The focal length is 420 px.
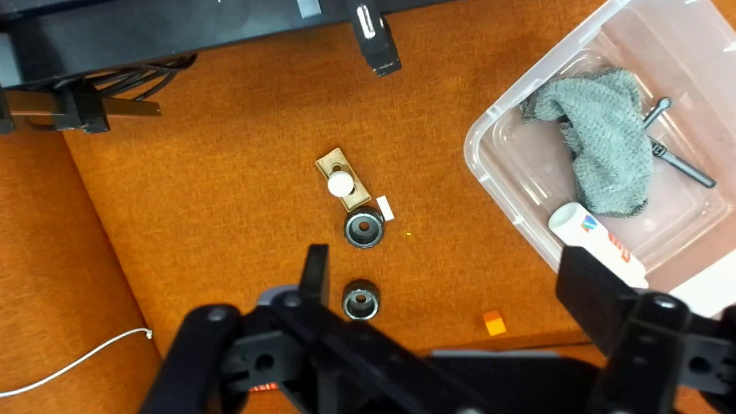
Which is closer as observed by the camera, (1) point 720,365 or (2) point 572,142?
(1) point 720,365

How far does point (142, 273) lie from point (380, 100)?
466mm

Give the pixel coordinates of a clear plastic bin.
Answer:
(506,203)

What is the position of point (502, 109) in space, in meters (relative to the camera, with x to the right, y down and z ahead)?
(0.144, -0.107, 0.454)

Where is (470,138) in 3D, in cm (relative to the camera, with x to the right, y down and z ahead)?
(11.3, -7.9, 47.0)

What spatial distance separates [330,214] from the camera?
0.638 meters

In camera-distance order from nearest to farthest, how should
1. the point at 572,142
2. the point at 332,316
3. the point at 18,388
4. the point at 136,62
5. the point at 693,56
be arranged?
the point at 332,316
the point at 136,62
the point at 693,56
the point at 572,142
the point at 18,388

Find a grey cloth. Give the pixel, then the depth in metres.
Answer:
[604, 140], 0.526 metres

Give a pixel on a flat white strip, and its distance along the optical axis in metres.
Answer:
(386, 209), 0.633 metres

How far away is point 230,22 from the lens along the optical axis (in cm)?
28.5

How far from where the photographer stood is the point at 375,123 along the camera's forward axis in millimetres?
598

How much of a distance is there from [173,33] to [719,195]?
2.313 feet

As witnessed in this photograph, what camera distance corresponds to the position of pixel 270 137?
60.7 centimetres

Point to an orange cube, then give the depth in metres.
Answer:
[495, 323], 0.667 metres

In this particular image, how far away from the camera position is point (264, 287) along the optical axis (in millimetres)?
677

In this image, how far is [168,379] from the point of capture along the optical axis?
0.281 ft

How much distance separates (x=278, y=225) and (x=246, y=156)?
113mm

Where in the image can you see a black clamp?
[375, 40]

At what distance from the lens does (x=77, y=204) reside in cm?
63.4

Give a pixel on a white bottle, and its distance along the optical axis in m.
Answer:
(595, 238), 0.572 m

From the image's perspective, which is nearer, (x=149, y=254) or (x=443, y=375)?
(x=443, y=375)

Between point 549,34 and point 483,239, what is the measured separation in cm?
29.8

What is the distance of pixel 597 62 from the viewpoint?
21.78 inches
